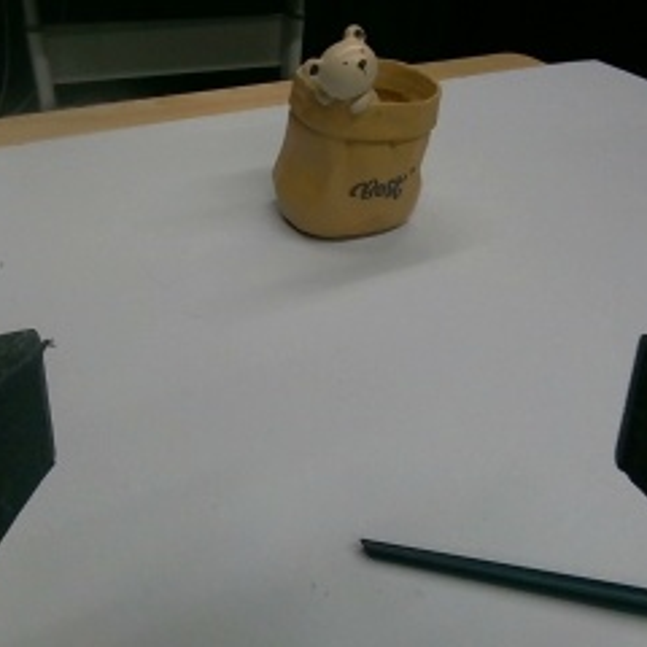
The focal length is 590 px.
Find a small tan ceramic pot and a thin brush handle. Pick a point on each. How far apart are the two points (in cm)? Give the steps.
Small tan ceramic pot: at (346, 168), depth ~ 29.8 cm
Thin brush handle: at (637, 599), depth ~ 18.2 cm
Gap in the image plane ~ 18.3 cm
Depth gap = 29.8 - 18.2 = 11.6 cm
Distance = sqrt(gap in the image plane**2 + depth gap**2) = sqrt(18.3**2 + 11.6**2) = 21.7 cm
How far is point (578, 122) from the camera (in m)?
0.493
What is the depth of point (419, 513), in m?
0.203
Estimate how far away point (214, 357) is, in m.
0.254
